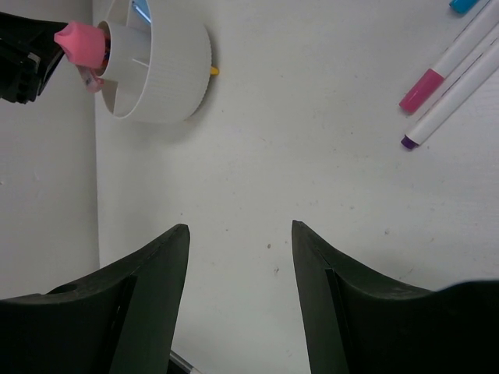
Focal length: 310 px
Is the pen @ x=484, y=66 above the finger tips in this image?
yes
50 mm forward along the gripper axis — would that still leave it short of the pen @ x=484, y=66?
yes
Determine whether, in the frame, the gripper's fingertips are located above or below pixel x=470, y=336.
above
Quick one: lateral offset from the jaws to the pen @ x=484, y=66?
right 153 mm
